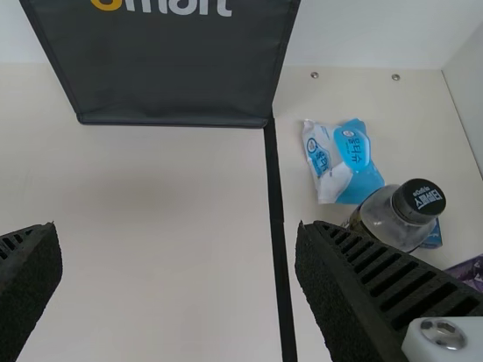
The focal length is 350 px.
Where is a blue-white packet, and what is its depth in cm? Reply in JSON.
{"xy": [345, 173], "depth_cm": 44.0}
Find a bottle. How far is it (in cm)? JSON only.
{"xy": [398, 215], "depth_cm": 31.8}
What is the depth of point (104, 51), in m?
0.421
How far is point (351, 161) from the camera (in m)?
0.439
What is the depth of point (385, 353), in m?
0.063
